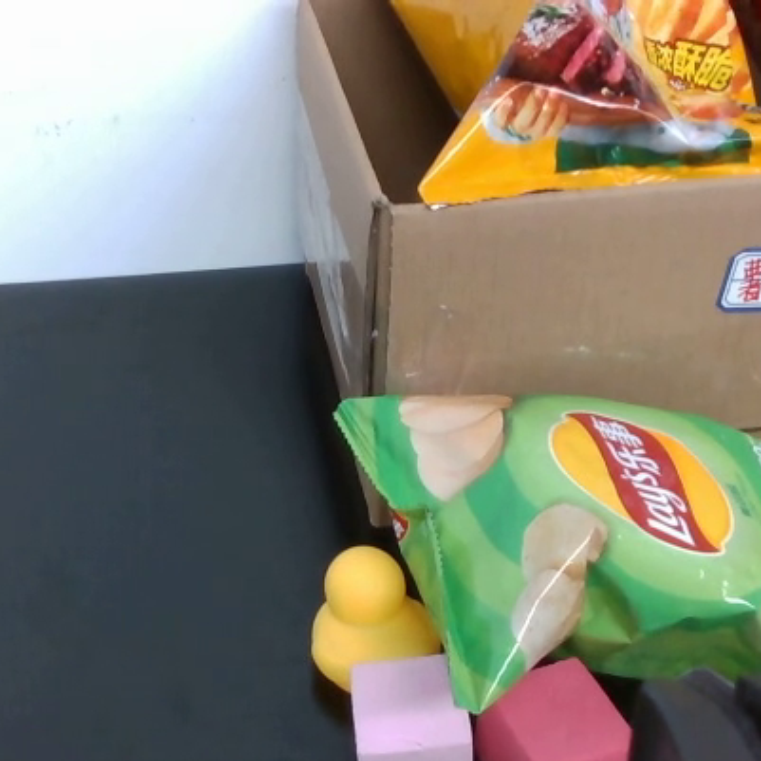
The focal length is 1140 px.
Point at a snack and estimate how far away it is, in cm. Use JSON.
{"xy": [646, 541], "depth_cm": 35.6}
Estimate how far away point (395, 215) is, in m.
0.380
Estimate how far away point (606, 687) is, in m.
0.416
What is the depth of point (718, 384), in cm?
44.5
